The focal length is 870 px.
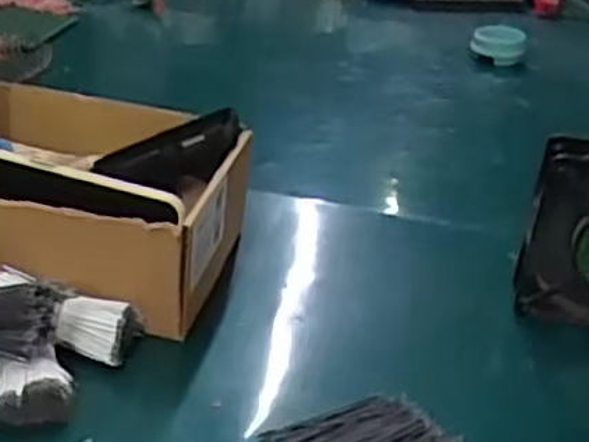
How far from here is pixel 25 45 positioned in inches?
39.32

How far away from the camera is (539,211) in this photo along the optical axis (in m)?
0.587

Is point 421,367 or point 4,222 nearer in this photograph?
point 4,222

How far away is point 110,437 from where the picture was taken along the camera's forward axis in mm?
459

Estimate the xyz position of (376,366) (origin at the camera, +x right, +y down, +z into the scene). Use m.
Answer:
(0.052, 0.093, 0.562)

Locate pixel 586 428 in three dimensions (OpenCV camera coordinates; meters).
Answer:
(0.196, 0.139, 0.599)

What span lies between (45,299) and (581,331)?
0.351 metres

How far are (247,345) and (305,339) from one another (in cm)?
4.0

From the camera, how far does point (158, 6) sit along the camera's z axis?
1261 millimetres

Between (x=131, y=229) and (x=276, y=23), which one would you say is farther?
(x=276, y=23)

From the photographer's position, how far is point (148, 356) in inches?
20.86

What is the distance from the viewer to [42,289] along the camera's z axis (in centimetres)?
45.2

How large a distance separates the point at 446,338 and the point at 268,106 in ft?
1.296

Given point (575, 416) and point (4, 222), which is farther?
point (575, 416)

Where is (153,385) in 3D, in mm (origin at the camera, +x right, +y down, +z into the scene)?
(-82, 96, 504)

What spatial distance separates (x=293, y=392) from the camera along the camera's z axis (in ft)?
1.642

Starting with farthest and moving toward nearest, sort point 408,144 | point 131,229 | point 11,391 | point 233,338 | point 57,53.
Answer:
point 57,53
point 408,144
point 233,338
point 131,229
point 11,391

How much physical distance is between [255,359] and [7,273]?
0.524ft

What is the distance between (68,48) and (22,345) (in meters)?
0.596

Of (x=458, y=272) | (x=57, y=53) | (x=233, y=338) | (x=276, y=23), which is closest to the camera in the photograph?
(x=233, y=338)

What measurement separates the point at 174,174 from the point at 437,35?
69.3cm

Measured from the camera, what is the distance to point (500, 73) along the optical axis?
113.4cm

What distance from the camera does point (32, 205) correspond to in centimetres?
50.3
